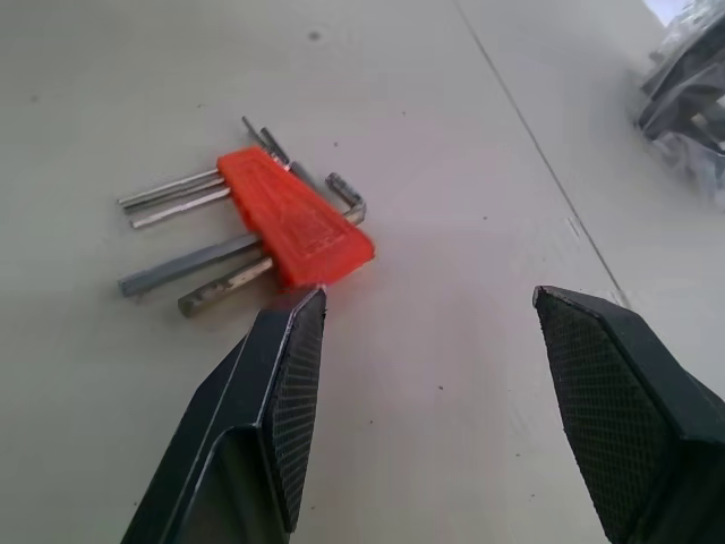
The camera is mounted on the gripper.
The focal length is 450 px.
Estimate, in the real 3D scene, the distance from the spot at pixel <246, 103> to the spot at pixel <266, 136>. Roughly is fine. About 2 centimetres.
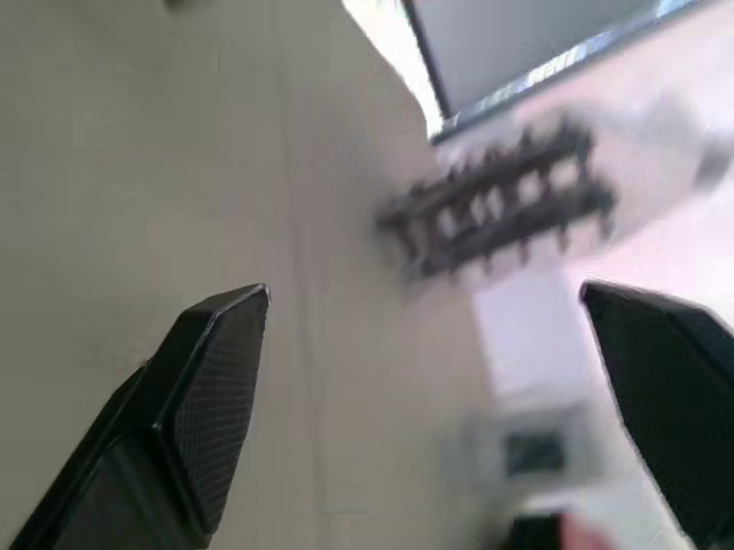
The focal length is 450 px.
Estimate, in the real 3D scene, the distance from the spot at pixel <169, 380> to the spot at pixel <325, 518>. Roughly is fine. About 21 centimetres.
